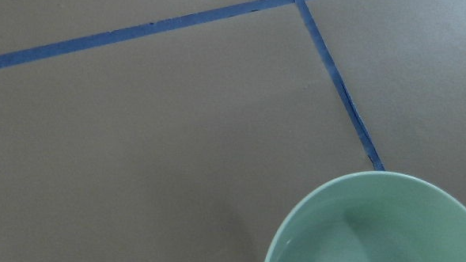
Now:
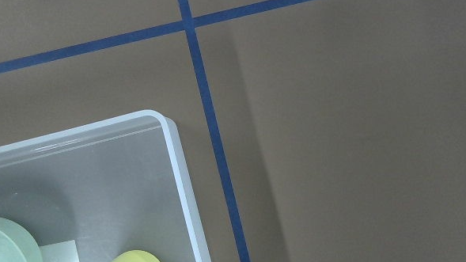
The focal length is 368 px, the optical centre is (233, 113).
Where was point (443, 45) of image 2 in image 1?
[162, 129]
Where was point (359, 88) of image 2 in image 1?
[31, 208]
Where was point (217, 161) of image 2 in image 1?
out of view
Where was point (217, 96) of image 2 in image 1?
out of view
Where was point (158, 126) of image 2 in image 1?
out of view
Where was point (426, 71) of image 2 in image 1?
[141, 169]
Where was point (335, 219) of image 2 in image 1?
out of view
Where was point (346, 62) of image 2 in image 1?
[6, 169]
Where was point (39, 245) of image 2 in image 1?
out of view
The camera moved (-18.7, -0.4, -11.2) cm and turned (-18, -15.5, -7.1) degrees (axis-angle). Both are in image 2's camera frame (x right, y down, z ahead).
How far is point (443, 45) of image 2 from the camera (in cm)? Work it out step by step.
Match in image 1: (162, 129)
Lens distortion: small
Without the rotation = (162, 129) rotated by (18, 15.5, 7.1) degrees = (268, 8)
Disparity in x = 268 - 443 = -175 px
Pixels from centre = 268 - 233 = 35 px
Depth = (focal length × move right - pixels from centre × move ahead) / disparity = (368 × (-18.7) - 35 × (-11.2)) / (-175) = (-6881.6 - (-392)) / (-175) = -6489.6 / (-175) = 37.1 cm
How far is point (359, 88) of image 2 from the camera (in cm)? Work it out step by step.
Match in image 1: (31, 208)
Lens distortion: small
Without the rotation = (31, 208) rotated by (18, 15.5, 7.1) degrees = (147, 70)
Disparity in x = 147 - 359 = -212 px
Pixels from centre = 147 - 233 = -86 px
Depth = (focal length × move right - pixels from centre × move ahead) / disparity = (368 × (-18.7) - (-86) × (-11.2)) / (-212) = (-6881.6 - 963.2) / (-212) = -7844.8 / (-212) = 37.0 cm
